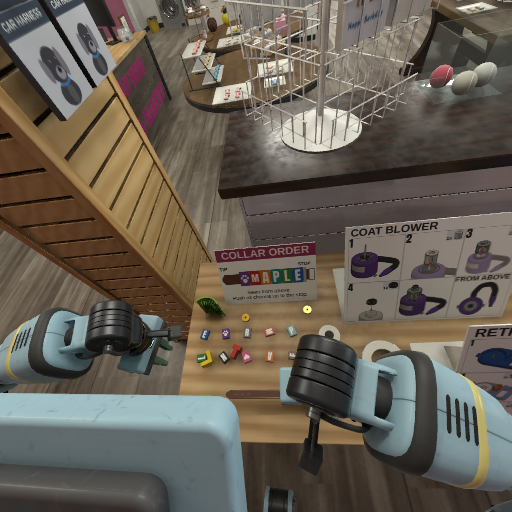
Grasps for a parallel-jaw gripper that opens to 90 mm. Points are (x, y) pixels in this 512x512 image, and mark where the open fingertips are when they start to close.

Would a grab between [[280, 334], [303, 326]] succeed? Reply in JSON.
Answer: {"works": true}

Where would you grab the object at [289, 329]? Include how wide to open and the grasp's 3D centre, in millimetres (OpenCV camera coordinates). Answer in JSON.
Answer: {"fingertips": [[284, 333], [299, 327]], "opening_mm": 48, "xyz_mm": [109, 227, 740]}

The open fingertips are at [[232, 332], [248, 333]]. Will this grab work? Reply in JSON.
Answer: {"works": false, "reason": "finger_hits_object"}

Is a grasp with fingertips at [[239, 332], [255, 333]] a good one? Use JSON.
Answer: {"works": true}

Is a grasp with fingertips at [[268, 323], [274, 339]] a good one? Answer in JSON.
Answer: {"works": true}

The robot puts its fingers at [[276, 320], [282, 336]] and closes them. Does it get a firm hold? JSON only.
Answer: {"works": false, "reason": "misses"}

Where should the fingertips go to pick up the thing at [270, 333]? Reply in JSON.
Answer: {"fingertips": [[267, 342], [272, 322]]}

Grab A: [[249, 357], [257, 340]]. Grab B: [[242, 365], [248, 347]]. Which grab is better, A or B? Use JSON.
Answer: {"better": "B", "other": "finger_hits_object"}

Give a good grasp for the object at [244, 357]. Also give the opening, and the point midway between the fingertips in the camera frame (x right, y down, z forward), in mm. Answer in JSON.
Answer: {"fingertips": [[229, 350], [257, 358]], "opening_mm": 87, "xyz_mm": [-38, 290, 720]}

